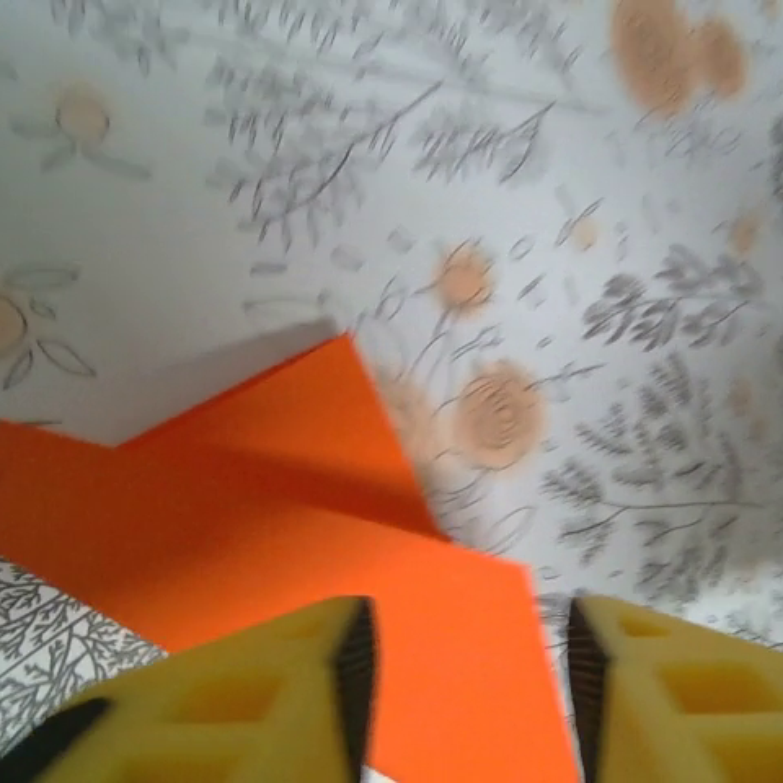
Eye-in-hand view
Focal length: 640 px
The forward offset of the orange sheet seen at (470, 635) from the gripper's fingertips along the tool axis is 36 millimeters.
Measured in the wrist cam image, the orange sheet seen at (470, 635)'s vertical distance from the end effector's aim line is 41 millimeters down.
